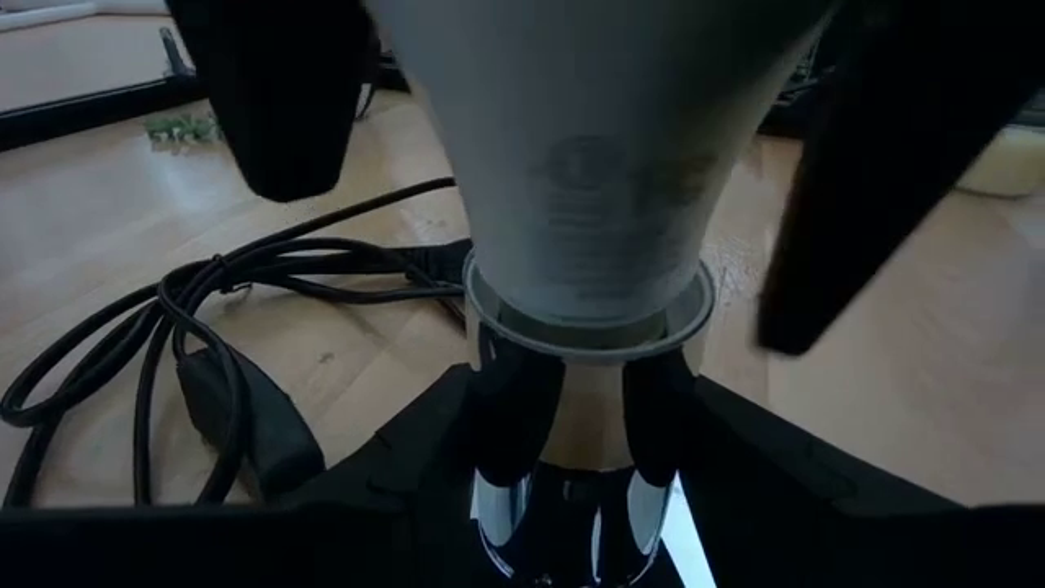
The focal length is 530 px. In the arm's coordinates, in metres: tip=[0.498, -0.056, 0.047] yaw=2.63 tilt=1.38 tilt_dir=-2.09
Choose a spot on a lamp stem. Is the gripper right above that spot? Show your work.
Lamp stem: at (580, 490)
Going straight down, the gripper lands at: (551, 534)
Offset right in the image: about -0.001 m
Offset up in the image: about -0.023 m (measured in the arm's xy plane; from this camera angle, the point appears above the landing spot)
Image right, in the arm's axes = (cos(yaw), sin(yaw)) = (cos(2.63), sin(2.63)) = (-0.872, 0.490)
Image up, in the arm's axes = (-sin(yaw), cos(yaw)) = (-0.490, -0.872)
Move = offset right * image right + offset up * image up = -0.001 * (-0.872, 0.490) + (-0.023) * (-0.490, -0.872) = (0.012, 0.020) m
Target = tip + move = (0.498, -0.056) + (0.012, 0.020) = (0.510, -0.036) m
Length of the move = sqrt(0.012^2 + 0.020^2) = 0.023 m
Lined up (within 0.02 m)? 0.023 >= 0.02, so no
